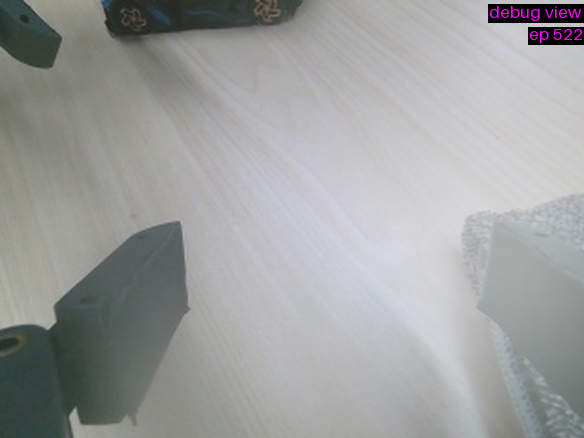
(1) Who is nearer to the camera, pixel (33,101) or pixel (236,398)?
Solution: pixel (236,398)
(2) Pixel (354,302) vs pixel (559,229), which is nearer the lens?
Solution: pixel (559,229)
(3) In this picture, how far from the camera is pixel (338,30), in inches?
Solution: 9.6
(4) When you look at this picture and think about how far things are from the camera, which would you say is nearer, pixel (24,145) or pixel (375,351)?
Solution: pixel (375,351)
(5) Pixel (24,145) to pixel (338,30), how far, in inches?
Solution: 7.7
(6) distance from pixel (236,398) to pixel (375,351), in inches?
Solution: 2.1
